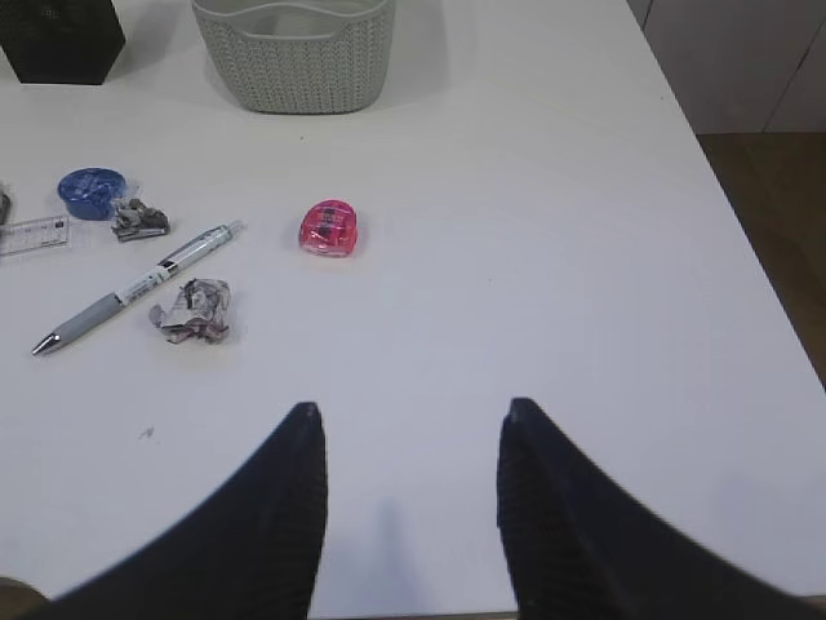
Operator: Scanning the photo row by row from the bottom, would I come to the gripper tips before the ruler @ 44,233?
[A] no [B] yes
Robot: [B] yes
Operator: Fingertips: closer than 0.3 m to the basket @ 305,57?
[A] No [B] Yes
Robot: [A] No
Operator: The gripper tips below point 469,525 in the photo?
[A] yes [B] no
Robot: [B] no
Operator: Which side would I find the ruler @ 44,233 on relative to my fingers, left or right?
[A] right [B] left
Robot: [B] left
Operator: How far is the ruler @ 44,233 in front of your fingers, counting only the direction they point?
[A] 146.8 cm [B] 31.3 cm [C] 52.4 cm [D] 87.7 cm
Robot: [B] 31.3 cm
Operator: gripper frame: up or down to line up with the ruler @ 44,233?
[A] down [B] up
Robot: [A] down
